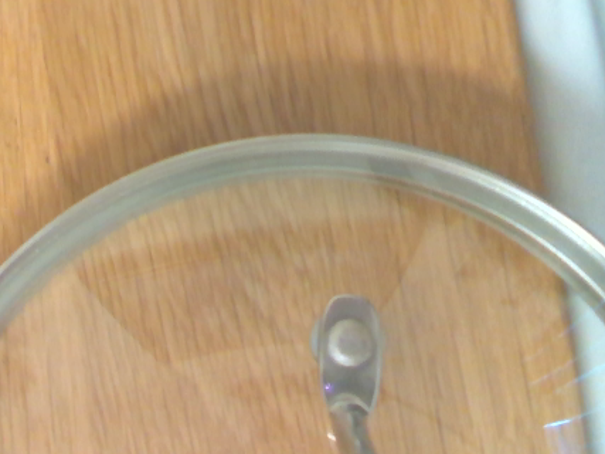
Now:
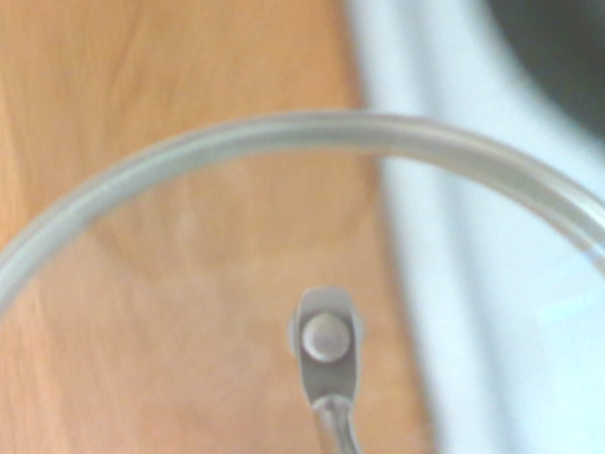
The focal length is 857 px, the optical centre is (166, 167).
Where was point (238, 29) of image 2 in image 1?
out of view
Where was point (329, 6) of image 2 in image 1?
out of view
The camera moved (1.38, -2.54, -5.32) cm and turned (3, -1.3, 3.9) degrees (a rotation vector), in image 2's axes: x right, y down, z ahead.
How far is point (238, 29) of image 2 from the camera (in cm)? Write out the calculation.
Match in image 1: out of view, so can't triangulate
Estimated depth ≈ 22.4 cm
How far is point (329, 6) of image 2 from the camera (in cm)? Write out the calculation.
Match in image 1: out of view, so can't triangulate
Estimated depth ≈ 22.4 cm
